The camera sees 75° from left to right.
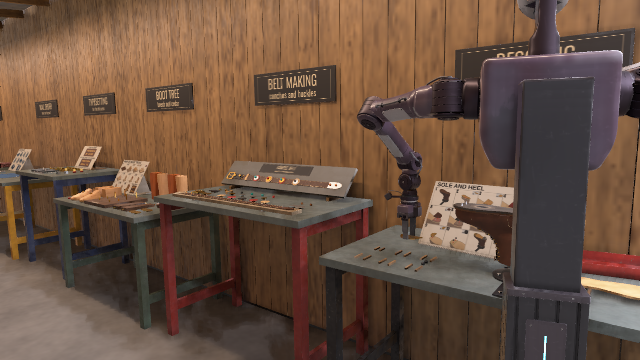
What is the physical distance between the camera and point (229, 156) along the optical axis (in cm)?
299.6

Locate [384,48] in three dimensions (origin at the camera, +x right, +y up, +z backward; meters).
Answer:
(0.331, 0.675, -2.146)

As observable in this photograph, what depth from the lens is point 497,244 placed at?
143.2 centimetres

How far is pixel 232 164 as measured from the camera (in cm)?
286.3

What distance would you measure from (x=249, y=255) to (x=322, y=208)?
1.129 meters

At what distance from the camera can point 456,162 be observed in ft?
6.499

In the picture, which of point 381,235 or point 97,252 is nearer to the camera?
point 381,235

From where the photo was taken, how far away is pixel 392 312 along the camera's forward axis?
7.201ft

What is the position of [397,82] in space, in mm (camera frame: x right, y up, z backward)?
(394, 495, -2123)

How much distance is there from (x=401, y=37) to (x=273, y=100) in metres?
0.926

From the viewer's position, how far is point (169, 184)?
120.12 inches

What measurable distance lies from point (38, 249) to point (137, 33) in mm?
2670

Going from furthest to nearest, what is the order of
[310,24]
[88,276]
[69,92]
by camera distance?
[69,92] → [88,276] → [310,24]

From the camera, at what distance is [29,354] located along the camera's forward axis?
2413mm

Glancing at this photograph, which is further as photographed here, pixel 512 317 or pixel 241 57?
pixel 241 57

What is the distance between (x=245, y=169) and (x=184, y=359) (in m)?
1.182

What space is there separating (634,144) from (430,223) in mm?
811

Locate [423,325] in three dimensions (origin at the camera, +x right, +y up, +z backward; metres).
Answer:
(0.541, -0.761, -2.186)

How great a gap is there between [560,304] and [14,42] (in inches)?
260.01

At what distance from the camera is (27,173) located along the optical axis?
3.791 meters

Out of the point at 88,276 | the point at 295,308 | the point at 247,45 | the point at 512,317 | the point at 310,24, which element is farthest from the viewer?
the point at 88,276

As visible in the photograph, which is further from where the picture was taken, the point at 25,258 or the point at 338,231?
the point at 25,258

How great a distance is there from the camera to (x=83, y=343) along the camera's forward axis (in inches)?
99.48
